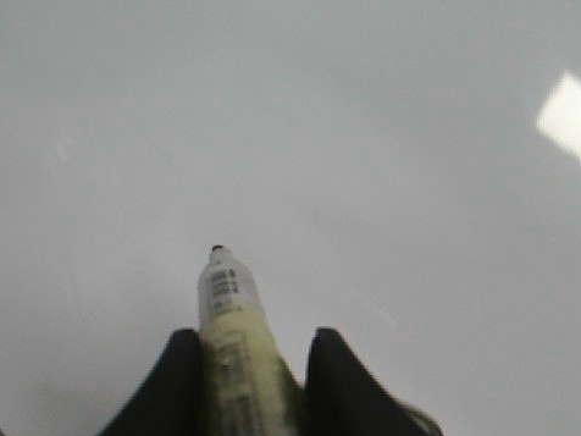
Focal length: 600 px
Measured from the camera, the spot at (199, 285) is 5 inches away.
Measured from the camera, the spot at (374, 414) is 3 inches away.
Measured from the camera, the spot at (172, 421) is 3 inches away.
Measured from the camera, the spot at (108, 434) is 3 inches away.
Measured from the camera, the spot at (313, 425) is 3 inches away.
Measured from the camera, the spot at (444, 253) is 10 inches away.
